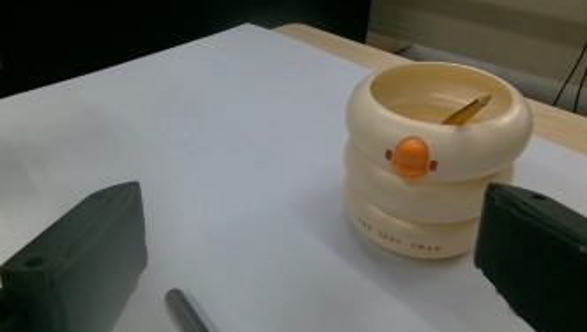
please estimate depth for the cup @ (432, 166)
Answer in inches.
approx. 7.7 inches

Kindly provide the distance between the surface at (531, 216) and the cup @ (432, 166). Answer in inches.
approx. 4.7 inches

Out of the surface at (384, 288) and the surface at (243, 177), which is closer in?
the surface at (384, 288)

Figure out whether the surface at (531, 216) or the surface at (71, 193) is nearer the camera.
the surface at (531, 216)

Between the surface at (71, 193) and the surface at (384, 288), how far is it, in inches?
approx. 10.5 inches

Tell me the distance between the camera and the surface at (506, 101). Answer in inches.
approx. 8.7 inches

how far away is the surface at (310, 147) from the camera in this shot
Answer in inches.
approx. 14.1 inches

